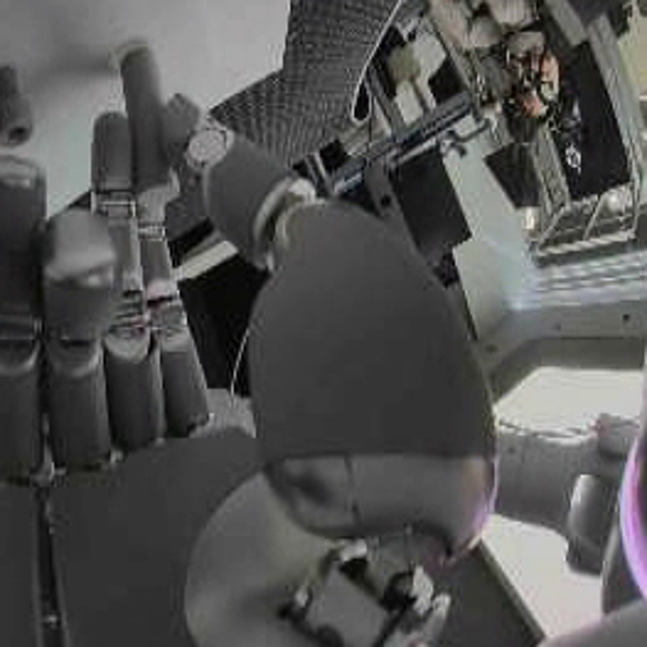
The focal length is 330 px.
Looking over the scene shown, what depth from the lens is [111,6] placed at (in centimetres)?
6.9

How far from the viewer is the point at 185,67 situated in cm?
13.3

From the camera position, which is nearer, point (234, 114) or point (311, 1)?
point (311, 1)

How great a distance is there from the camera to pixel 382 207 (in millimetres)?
1154

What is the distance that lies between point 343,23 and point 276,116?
119 millimetres

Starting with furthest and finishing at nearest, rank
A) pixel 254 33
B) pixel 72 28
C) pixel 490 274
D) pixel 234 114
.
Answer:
pixel 490 274 > pixel 234 114 > pixel 254 33 > pixel 72 28

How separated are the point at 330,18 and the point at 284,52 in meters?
0.039

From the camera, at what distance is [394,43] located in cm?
103.8

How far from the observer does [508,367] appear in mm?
3464

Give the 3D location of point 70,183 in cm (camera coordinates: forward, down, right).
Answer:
(15.4, -6.7, -15.5)

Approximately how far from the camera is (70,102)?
3.69 inches

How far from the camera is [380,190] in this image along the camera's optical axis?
1142 millimetres

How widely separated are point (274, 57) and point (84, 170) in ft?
0.457

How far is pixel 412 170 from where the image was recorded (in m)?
1.169

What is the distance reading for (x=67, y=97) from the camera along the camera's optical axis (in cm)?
9.1

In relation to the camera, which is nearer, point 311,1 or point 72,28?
point 72,28

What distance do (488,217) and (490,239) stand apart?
0.189 metres

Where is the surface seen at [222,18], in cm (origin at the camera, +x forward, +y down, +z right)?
(12.0, -11.3, -4.0)

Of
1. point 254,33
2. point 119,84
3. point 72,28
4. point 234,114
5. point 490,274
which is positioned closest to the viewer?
point 72,28

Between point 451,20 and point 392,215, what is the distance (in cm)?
146.5

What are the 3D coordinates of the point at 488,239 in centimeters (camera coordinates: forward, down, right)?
(316.9, -58.2, 167.0)

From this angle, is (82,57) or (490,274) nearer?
(82,57)

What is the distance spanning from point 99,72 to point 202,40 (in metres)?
0.054
